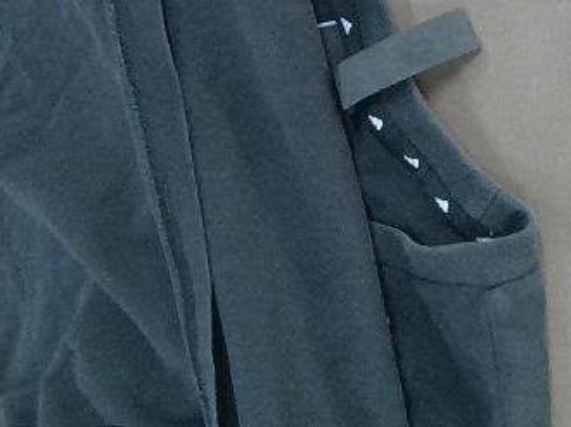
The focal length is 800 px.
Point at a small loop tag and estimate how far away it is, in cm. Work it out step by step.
Location: (442, 38)
Edges: (338, 85), (471, 26)
Span in the image = sqrt((471 - 338)^2 + (85 - 26)^2) = 145 px
Real span ≈ 5.3 cm
Distance from the camera = focal length * real span / span in the image = 800 * 5.3 / 145 = 29.2 cm
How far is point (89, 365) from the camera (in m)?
0.351
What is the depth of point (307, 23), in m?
0.292
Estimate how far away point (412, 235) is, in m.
0.292
